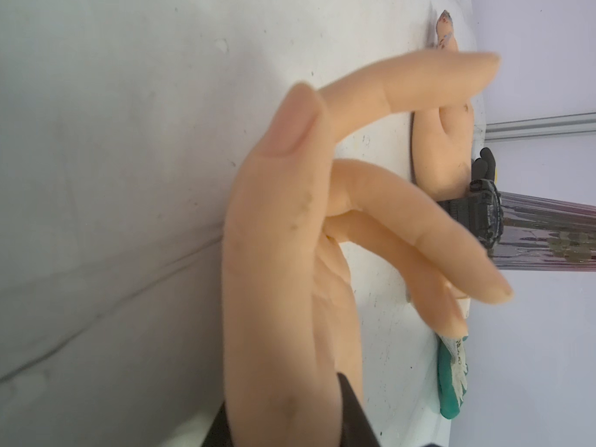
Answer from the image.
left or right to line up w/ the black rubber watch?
right
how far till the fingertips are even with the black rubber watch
0.146 m
